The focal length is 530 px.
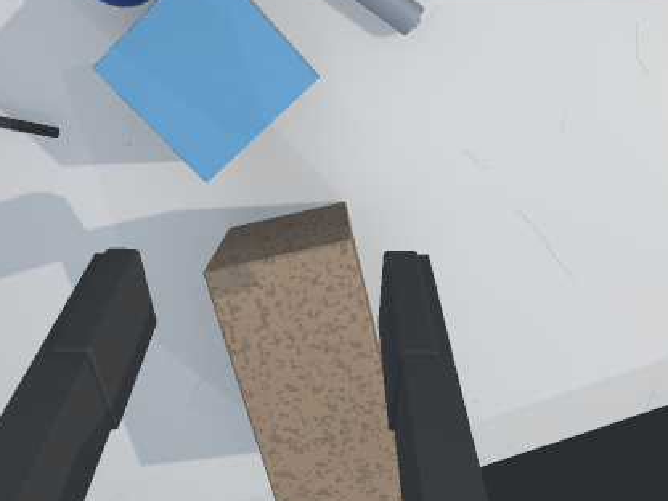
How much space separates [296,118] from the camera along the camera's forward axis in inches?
7.23

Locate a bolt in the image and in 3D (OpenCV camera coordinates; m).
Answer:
(12,124), at (-0.110, -0.043, 0.178)

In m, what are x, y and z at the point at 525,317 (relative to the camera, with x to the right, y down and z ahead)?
(0.074, 0.025, 0.210)

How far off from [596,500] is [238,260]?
22.33 inches

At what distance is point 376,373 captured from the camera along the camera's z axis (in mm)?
165

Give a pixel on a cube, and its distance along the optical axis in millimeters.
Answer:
(206,68), 138 millimeters

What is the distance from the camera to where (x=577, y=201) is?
195 millimetres

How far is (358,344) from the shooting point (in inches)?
6.35

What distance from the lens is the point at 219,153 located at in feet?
0.476

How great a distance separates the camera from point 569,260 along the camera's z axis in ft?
0.665

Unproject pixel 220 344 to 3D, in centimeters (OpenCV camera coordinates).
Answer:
(-4.5, 3.6, 21.2)

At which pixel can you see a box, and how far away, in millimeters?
[309,368], 164 millimeters

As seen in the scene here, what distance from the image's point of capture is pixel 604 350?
21.5 centimetres

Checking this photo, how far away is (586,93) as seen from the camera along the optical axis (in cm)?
18.2
